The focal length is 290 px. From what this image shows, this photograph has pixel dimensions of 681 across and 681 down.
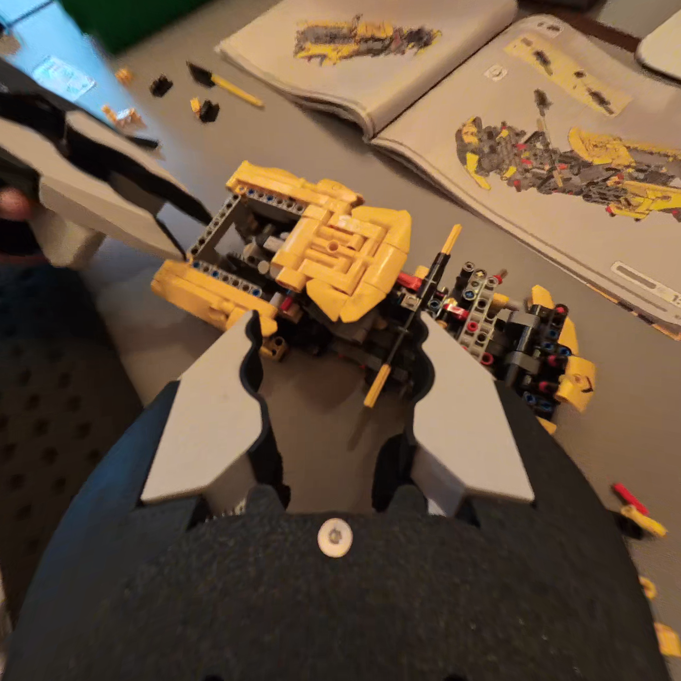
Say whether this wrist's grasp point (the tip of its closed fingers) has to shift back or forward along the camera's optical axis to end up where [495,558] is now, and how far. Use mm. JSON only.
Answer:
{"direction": "back", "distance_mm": 105}

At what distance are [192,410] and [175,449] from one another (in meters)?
0.01

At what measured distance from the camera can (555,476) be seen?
63 mm

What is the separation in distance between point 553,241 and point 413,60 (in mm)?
203

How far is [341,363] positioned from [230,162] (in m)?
0.23

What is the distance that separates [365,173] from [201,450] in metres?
0.25

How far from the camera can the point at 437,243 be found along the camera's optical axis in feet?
0.71

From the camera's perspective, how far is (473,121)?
0.769 ft

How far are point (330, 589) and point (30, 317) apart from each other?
0.29m

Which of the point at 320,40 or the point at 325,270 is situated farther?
the point at 320,40

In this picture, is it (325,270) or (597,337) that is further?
(597,337)

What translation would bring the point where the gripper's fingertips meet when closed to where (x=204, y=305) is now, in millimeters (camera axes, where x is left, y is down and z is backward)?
(81, -6, -19)

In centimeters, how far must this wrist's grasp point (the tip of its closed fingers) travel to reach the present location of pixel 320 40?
35.4

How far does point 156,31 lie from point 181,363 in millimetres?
469

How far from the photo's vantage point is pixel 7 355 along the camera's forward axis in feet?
0.68

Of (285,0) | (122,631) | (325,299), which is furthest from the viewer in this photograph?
(285,0)

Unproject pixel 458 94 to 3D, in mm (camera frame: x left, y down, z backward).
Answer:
(-101, -210, -243)

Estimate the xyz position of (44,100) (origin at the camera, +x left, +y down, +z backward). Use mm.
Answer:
(174, -141, -168)

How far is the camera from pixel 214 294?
171 millimetres

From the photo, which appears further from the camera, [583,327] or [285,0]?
[285,0]

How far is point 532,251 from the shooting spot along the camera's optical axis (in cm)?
20.4

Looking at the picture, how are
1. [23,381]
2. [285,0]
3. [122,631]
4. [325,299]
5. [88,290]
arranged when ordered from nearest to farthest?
1. [122,631]
2. [325,299]
3. [23,381]
4. [88,290]
5. [285,0]

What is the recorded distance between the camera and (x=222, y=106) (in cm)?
30.5

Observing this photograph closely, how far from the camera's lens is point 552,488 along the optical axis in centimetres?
6.0

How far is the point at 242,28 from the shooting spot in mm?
350

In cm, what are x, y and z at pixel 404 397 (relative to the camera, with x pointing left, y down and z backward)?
(-4.0, 3.6, -18.1)

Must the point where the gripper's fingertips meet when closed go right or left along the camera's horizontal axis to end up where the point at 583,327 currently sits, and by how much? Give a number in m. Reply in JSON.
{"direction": "right", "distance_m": 0.154}
